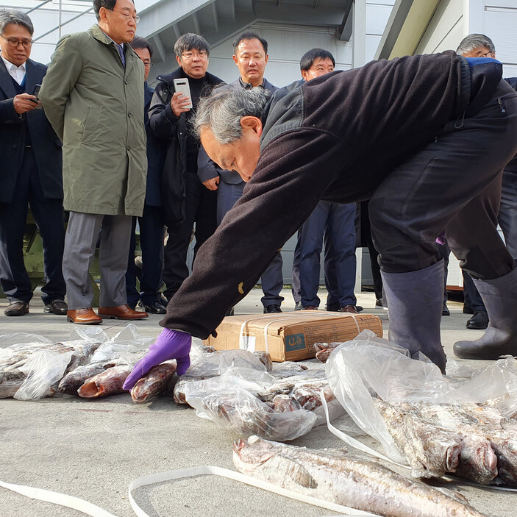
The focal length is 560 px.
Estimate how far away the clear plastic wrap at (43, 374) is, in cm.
179.9
